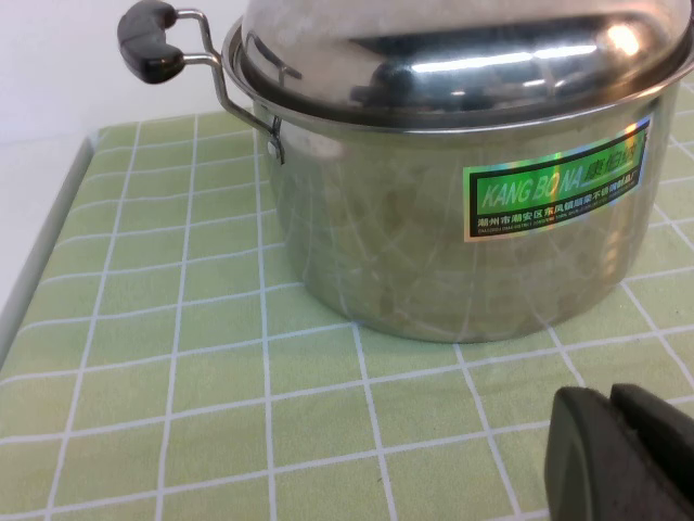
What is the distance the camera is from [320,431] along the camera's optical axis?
30.5 centimetres

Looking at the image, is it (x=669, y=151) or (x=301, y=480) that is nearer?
(x=301, y=480)

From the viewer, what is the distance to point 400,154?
0.834 feet

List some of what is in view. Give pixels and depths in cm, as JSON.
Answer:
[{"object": "green label", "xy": [558, 179], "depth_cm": 26.3}]

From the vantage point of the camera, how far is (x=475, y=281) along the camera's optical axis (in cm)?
29.8

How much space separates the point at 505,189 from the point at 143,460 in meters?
0.20

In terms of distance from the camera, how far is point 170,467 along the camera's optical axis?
30.0 cm

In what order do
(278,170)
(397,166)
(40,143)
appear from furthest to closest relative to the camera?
1. (40,143)
2. (278,170)
3. (397,166)

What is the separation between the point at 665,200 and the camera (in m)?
0.42

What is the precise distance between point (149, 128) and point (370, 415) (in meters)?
0.37

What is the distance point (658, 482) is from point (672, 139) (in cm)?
44.4

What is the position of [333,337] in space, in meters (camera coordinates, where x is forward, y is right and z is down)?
(0.350, -0.005, 0.036)

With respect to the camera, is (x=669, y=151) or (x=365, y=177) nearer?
(x=365, y=177)

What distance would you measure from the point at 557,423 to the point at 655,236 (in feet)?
1.05

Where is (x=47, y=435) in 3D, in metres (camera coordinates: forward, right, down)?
(0.323, -0.145, 0.082)

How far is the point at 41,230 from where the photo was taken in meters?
0.47

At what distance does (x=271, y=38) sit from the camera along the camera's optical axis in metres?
0.29

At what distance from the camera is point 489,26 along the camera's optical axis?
25.3 cm
